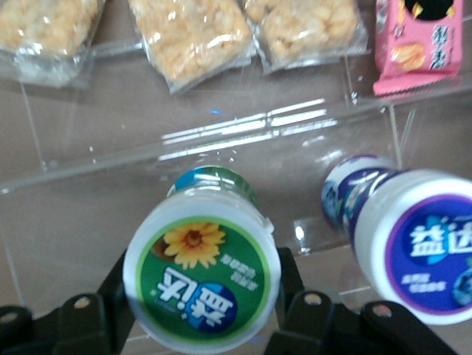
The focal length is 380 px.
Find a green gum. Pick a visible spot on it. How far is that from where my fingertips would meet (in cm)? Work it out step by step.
Where the fingertips would meet: at (210, 262), depth ~ 15.5 cm
Green gum: at (201, 272), depth ~ 12.6 cm
Forward = object depth - fingertip depth = 12.6 - 15.5 = -2.9 cm
Right of the fingertips ~ -0.1 cm
Down from the fingertips ~ -0.6 cm
Total distance = sqrt(forward**2 + right**2 + down**2) = sqrt((-2.9)**2 + (-0.1)**2 + (-0.6)**2) = 3.0 cm
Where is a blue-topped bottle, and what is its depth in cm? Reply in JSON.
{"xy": [435, 244], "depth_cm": 13.3}
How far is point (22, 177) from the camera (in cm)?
29.9
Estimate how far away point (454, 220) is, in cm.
13.3
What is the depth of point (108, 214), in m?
0.301
